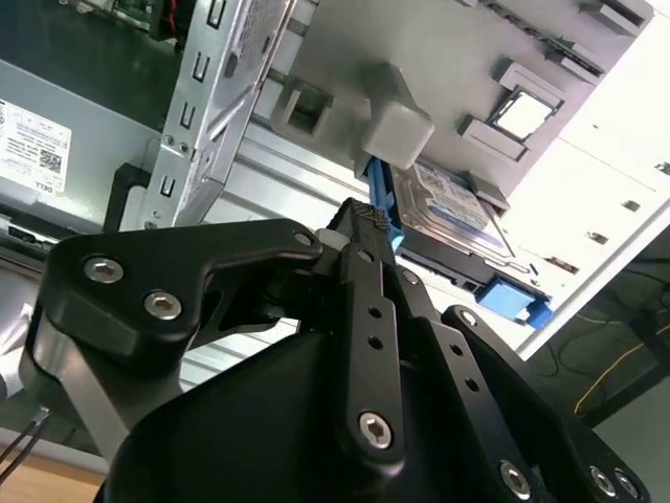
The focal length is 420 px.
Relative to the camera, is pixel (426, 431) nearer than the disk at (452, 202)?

yes

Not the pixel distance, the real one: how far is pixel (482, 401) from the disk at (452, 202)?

~227 mm

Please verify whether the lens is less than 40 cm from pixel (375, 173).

yes

